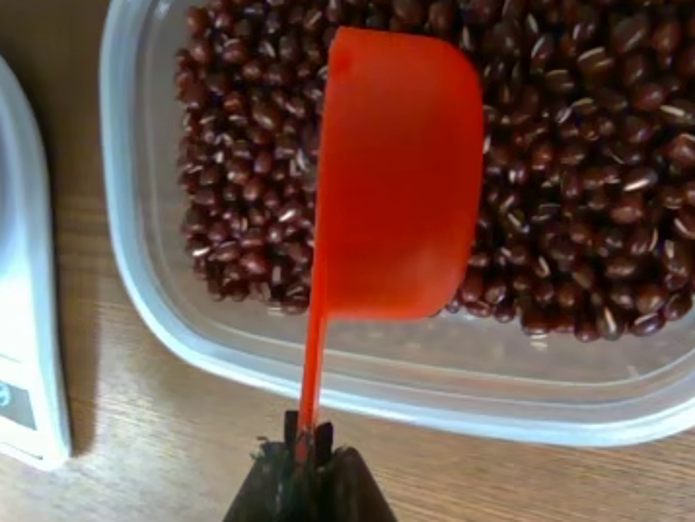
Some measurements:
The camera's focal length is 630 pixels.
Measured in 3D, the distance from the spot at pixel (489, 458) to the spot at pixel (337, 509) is fifteen centimetres.
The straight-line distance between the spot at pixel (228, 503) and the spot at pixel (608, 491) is sixteen centimetres.
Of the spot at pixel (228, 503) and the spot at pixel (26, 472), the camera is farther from the spot at pixel (26, 472).
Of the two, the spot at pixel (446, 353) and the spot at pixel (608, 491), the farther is the spot at pixel (608, 491).
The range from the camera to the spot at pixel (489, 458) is twenty-one centimetres.
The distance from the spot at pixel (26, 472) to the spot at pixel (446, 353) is thirty centimetres.
